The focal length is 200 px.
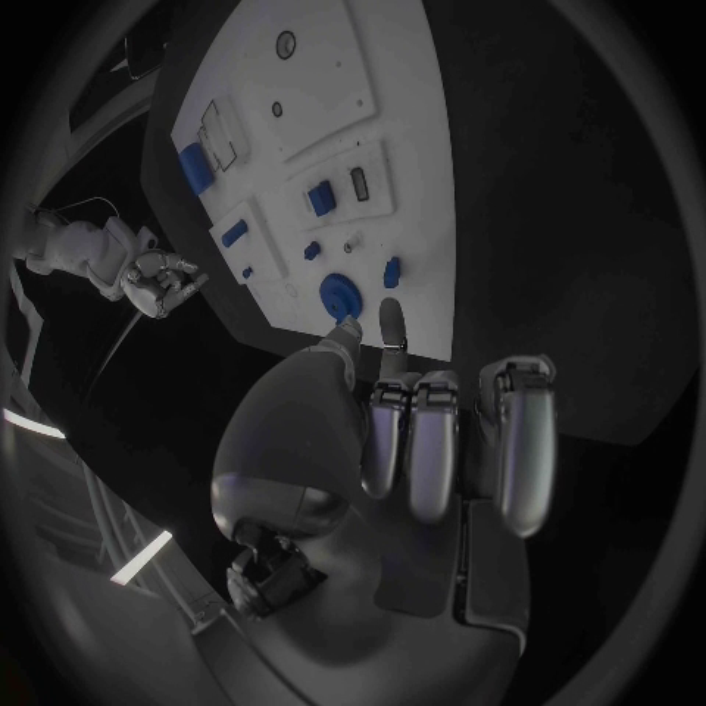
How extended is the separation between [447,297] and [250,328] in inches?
19.23

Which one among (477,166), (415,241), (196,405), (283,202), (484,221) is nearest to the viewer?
(477,166)

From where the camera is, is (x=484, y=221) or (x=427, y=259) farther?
(x=427, y=259)

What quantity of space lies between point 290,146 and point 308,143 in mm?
21

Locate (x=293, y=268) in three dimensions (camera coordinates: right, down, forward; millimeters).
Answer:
(-89, -97, 264)

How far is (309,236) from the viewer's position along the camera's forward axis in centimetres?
21.6

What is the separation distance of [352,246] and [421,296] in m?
0.083

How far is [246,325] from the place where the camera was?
50.0 centimetres

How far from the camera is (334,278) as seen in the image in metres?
0.230

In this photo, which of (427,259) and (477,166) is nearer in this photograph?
(477,166)

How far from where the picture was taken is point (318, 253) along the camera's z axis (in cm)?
22.8

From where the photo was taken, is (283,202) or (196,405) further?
(196,405)

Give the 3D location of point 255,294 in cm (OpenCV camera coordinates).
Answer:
(-20.2, -9.5, 36.2)

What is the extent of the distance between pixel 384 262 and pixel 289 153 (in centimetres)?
13.1

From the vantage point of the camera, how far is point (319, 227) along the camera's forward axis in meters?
0.201

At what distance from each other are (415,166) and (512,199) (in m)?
0.079

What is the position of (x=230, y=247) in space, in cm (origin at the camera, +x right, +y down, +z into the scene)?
(-21.0, -14.2, 27.6)

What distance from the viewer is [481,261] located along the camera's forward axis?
150 millimetres

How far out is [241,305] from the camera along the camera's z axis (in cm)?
43.2

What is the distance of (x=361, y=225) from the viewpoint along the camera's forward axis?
0.181m

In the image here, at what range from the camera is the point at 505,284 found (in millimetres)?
150

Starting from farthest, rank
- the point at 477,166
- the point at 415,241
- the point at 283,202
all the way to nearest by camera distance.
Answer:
the point at 283,202 > the point at 415,241 > the point at 477,166

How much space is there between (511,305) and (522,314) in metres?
0.016
